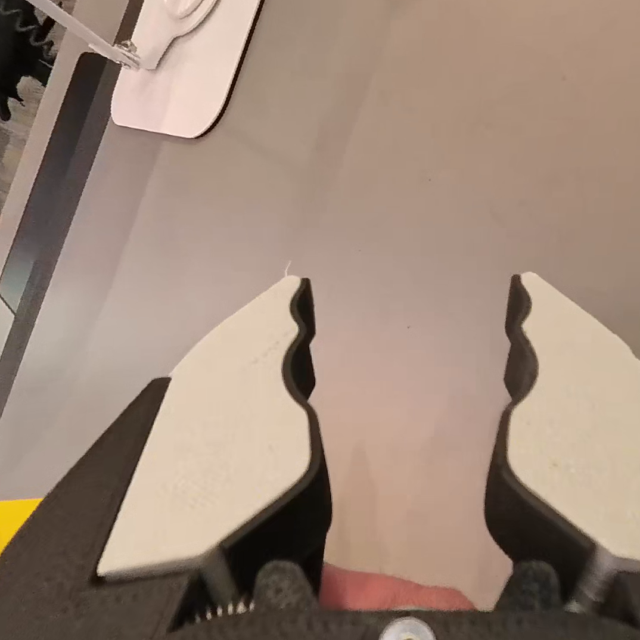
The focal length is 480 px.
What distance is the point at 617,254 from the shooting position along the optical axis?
0.480 feet

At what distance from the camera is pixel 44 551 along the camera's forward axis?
7.0 cm

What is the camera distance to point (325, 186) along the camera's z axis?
0.828ft

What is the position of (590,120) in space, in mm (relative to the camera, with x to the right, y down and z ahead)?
(101, -74, 160)

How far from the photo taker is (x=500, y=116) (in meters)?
0.187

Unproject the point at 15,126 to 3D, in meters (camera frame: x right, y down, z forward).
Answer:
(-1.659, -1.114, 3.127)

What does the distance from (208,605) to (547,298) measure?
0.286 feet

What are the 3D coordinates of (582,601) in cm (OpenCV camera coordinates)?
(3.6, 3.8, 6.0)

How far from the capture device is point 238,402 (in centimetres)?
8.9

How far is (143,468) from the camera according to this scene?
80 millimetres

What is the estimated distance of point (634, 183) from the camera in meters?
0.146

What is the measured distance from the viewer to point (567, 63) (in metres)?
0.170

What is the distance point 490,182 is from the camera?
7.30 inches

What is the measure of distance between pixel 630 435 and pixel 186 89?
1.220 ft
